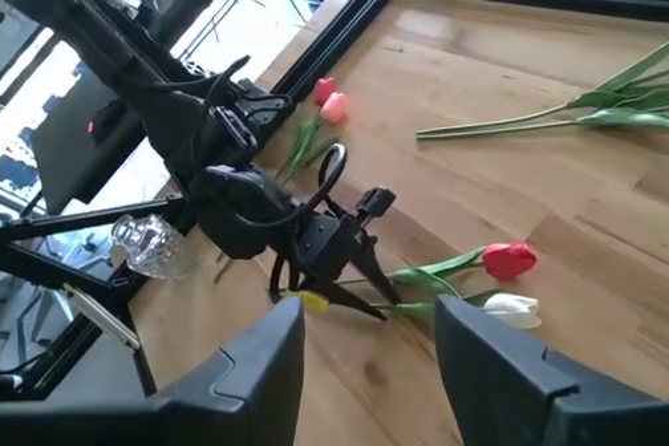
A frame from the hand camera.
[request] Depth reading at the red tulip at (507, 258) (centimeters)? Tell me briefly.
[reply] 38.9 cm or so.
[request] Quick check: width of the red tulip at (507, 258) (centimeters)? Tell me briefly.
[reply] The red tulip at (507, 258): about 4.6 cm.
